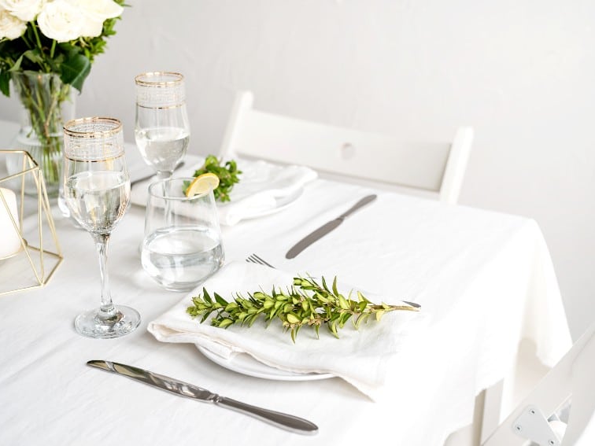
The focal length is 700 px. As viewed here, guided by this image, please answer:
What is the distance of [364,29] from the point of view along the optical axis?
6.49 feet

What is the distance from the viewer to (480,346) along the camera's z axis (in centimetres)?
93

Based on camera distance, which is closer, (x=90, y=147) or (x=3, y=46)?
(x=90, y=147)

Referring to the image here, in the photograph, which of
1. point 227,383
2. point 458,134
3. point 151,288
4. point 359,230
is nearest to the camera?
point 227,383

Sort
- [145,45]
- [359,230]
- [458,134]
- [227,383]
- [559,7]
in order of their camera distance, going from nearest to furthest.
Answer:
[227,383]
[359,230]
[458,134]
[559,7]
[145,45]

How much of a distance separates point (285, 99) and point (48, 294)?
1.41 metres

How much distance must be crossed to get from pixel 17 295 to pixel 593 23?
1451 millimetres

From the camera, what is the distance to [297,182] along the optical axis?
116 cm

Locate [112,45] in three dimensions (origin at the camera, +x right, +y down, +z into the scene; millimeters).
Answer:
(-640, -617, 2428)

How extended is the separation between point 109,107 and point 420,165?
4.92 feet

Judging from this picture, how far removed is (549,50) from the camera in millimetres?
1753

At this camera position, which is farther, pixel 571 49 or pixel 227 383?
pixel 571 49

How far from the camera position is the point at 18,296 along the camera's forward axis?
0.87 metres

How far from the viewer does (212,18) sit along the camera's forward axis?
222cm

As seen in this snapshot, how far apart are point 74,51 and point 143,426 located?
64 centimetres

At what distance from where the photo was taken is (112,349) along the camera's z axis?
2.46 feet

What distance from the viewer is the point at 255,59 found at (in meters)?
2.18

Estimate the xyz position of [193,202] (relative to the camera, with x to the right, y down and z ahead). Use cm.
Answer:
(-12, -2, 80)

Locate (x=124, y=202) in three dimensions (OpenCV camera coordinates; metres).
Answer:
(-0.18, -0.02, 0.75)

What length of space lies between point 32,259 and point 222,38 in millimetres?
1420

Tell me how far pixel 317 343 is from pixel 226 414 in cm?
12

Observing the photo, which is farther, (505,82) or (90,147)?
(505,82)

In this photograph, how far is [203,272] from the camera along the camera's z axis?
87cm
